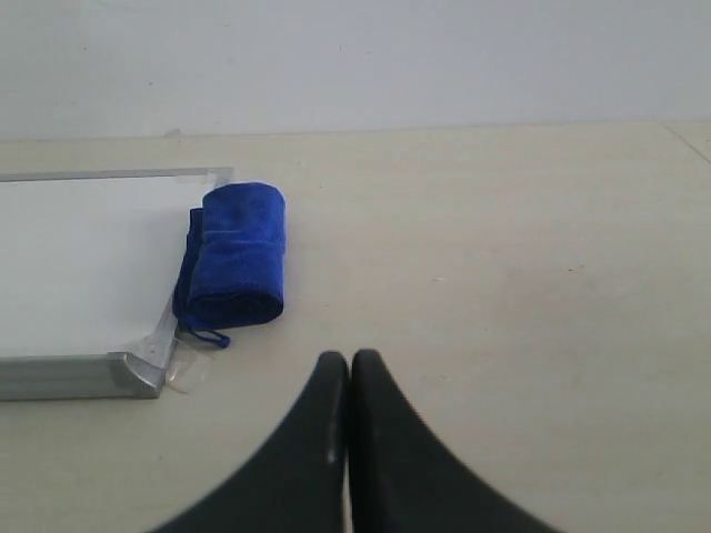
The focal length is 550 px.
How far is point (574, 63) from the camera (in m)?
0.62
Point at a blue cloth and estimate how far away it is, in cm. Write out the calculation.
Location: (236, 258)
Opposite edges: (182, 263), (283, 267)
Span in the image = √((283 − 182)² + (267 − 263)²) = 101 px
True span ≈ 8.0 cm
Depth = focal length × true span ÷ span in the image = 550 × 8.0 ÷ 101 = 43.6 cm
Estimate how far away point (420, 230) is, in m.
0.48
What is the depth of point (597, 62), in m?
0.62
